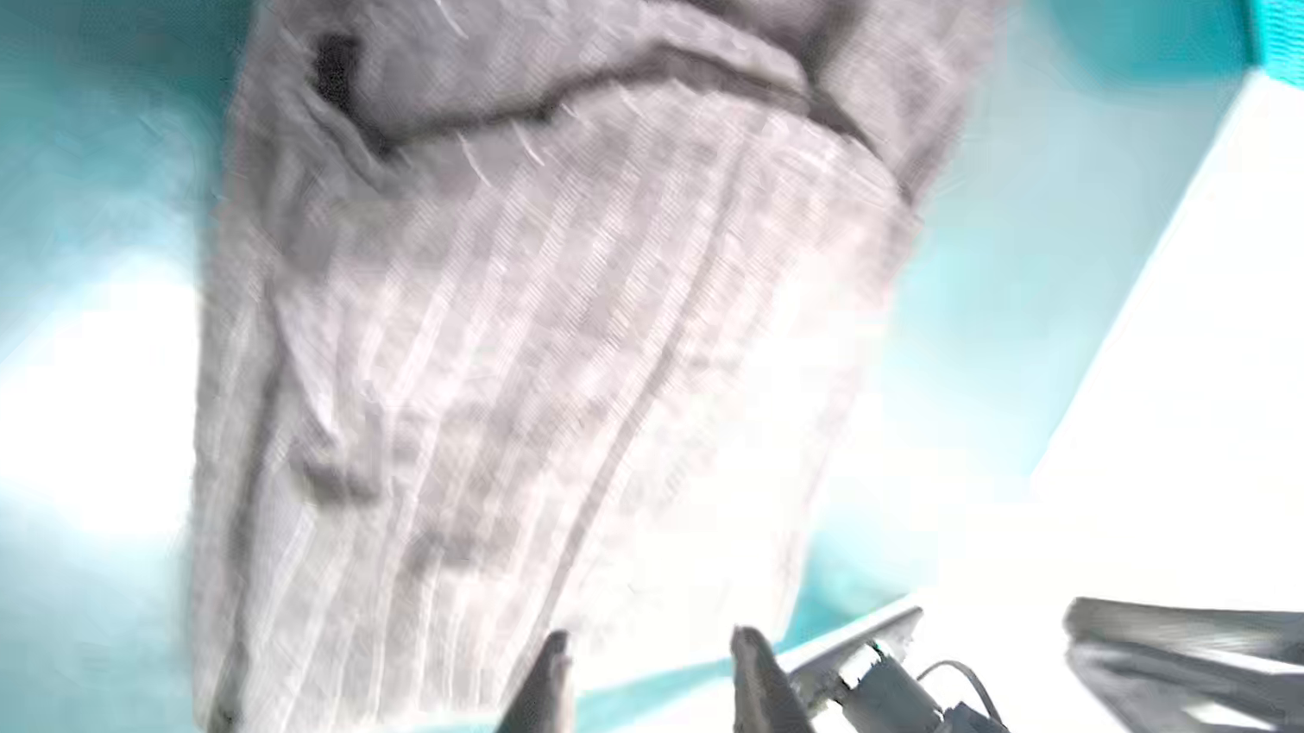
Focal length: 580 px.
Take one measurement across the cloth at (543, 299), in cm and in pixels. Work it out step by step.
Physical size: about 21.1 cm
Opposite edges: (207, 293), (886, 307)
Size in pixels = sqrt((886 - 207)^2 + (307 - 293)^2) = 679 px
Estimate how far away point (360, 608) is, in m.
0.16
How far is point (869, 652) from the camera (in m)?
0.48
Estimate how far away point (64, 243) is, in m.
0.11
